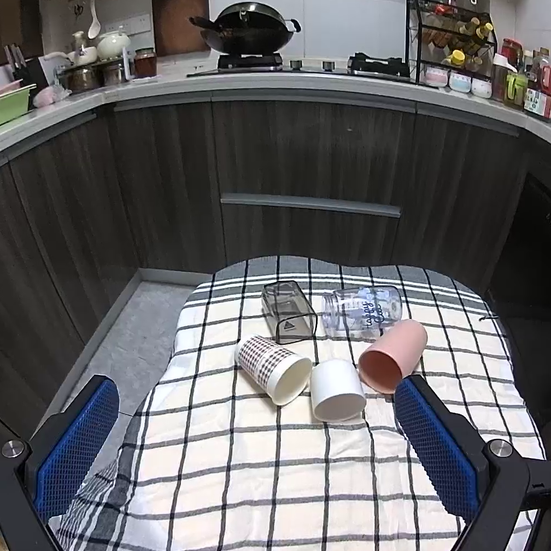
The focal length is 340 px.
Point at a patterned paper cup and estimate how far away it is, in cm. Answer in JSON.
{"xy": [273, 369], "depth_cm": 40.9}
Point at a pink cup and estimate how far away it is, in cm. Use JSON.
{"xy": [393, 353], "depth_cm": 40.6}
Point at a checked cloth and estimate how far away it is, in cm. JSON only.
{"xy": [261, 486], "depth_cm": 34.3}
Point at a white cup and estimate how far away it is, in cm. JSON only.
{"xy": [337, 390], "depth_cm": 37.8}
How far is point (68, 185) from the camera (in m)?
0.847
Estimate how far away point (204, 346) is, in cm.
52.1
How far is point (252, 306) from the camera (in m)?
0.591
